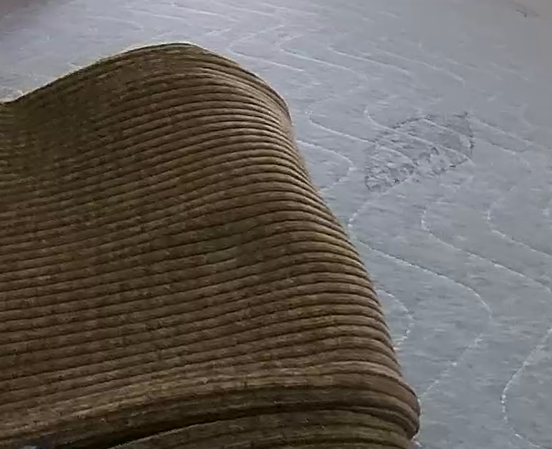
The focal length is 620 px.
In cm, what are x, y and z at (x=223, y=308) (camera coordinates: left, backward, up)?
(2.2, -25.3, -3.4)

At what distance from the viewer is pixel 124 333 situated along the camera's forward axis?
0.248 meters

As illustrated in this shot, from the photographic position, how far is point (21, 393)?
22.9cm

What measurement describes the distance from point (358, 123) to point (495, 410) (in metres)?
0.312

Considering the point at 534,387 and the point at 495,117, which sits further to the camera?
the point at 495,117

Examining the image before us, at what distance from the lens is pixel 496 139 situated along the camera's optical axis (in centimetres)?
56.6

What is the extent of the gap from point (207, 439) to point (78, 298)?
0.291 ft

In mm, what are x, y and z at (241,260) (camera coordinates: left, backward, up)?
(15, -267, -15)

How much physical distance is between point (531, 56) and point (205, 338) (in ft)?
2.261

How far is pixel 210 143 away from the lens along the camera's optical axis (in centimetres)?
30.3

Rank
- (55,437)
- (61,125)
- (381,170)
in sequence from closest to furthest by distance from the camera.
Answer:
(55,437) < (61,125) < (381,170)

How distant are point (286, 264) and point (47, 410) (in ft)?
0.382

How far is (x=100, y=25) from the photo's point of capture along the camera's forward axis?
0.719m

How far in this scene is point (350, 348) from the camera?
0.241 meters

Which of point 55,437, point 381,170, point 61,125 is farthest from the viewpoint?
point 381,170

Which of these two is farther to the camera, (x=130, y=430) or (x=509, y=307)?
(x=509, y=307)

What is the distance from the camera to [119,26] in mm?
712

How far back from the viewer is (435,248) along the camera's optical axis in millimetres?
432

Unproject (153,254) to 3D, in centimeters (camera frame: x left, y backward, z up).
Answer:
(5.5, -27.5, -1.3)

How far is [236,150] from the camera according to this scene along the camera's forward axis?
0.300 metres

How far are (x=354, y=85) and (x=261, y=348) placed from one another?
43.8cm

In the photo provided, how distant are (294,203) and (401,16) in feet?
2.040
